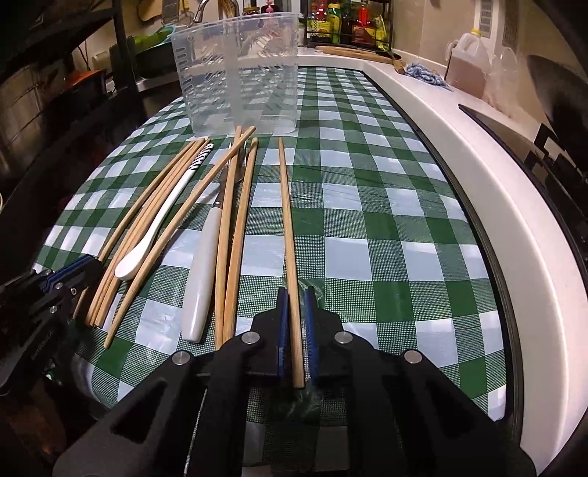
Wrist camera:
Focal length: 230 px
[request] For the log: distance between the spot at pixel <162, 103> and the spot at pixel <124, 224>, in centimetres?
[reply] Close to 76.0 cm.
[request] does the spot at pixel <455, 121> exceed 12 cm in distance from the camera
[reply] yes
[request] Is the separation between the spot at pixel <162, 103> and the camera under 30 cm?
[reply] no
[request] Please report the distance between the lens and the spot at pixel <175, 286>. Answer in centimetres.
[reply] That's 13.2 cm.
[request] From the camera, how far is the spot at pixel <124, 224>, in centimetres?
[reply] The depth is 16.5 cm.
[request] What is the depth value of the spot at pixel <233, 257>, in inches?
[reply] It's about 5.6 in away.
